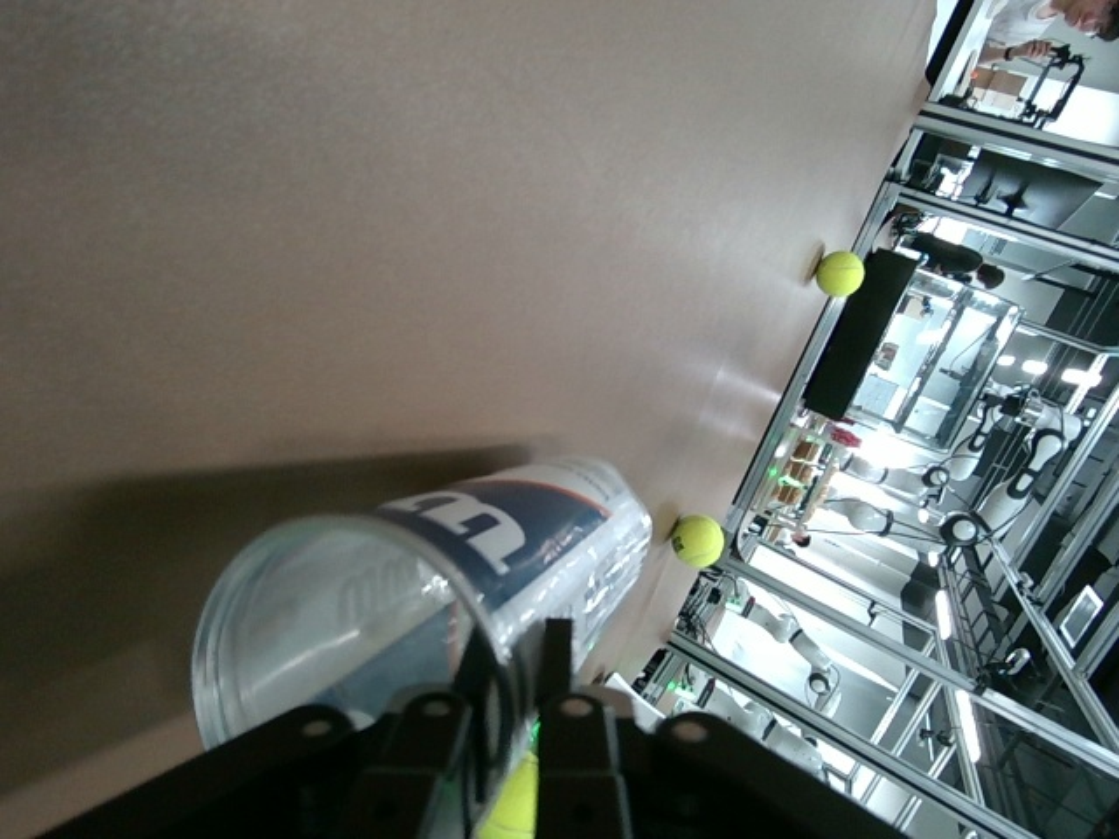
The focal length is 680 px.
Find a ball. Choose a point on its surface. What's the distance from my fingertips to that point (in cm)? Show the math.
Where the fingertips would meet: pixel (522, 683), depth ≈ 16.4 cm
Ball: pixel (696, 537), depth ≈ 86.0 cm
Ahead = object depth − fingertip depth = 86.0 − 16.4 = 69.6 cm
Right of the fingertips ≈ 17.7 cm
Down from the fingertips ≈ 7.8 cm
Distance = √(ahead² + right² + down²) = √(69.6² + 17.7² + 7.8²) = 72.2 cm
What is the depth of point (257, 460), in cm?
16.9
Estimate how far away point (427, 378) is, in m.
0.22
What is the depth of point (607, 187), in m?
0.28
